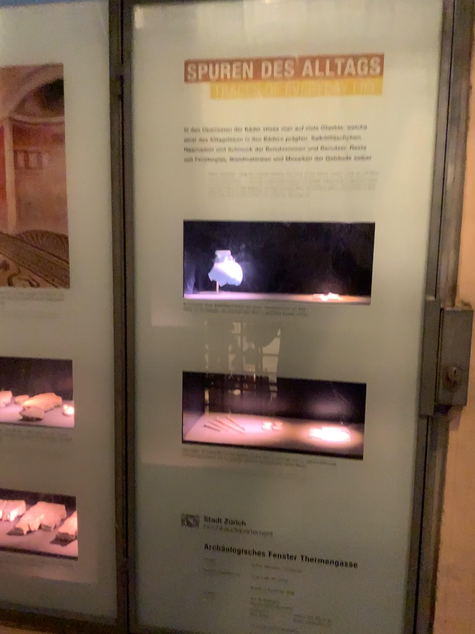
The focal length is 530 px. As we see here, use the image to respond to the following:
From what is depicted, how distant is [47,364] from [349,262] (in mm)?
807

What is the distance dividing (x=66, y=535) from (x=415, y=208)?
1.02m

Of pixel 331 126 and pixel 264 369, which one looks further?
pixel 264 369

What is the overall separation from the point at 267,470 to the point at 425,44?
0.84 m

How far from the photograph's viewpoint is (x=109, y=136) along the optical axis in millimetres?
1037

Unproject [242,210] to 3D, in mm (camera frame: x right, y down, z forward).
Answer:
(11, -189, 1004)

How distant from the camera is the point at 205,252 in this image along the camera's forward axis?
1.20 m

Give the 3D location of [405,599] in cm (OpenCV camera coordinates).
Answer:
(33, 56, 103)

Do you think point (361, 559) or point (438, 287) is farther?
point (361, 559)

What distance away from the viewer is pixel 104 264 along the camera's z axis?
108 cm

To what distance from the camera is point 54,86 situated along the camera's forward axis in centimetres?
105

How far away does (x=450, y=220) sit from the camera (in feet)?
3.13

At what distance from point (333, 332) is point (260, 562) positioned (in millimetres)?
503

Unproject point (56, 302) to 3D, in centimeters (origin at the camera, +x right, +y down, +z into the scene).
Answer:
(-38, -2, 111)

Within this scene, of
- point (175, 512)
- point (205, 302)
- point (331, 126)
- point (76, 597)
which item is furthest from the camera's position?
point (76, 597)

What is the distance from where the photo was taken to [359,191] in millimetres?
963

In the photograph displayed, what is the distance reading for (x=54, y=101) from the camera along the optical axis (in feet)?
3.46

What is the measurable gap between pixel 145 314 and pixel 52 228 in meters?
0.27

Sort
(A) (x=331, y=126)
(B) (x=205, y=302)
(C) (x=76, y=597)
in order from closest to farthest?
(A) (x=331, y=126), (B) (x=205, y=302), (C) (x=76, y=597)

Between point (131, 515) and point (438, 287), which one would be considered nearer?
point (438, 287)

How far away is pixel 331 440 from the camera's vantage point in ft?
3.62

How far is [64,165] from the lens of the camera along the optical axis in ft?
3.49

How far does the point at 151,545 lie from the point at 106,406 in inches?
12.2
